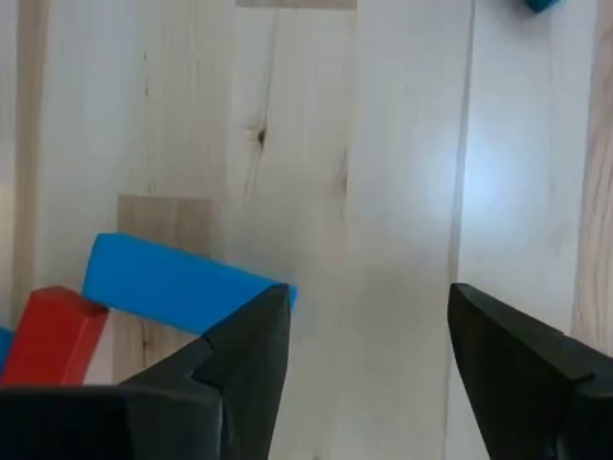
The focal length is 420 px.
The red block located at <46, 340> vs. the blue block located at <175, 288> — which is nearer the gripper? the blue block
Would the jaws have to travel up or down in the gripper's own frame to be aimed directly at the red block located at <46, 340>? down
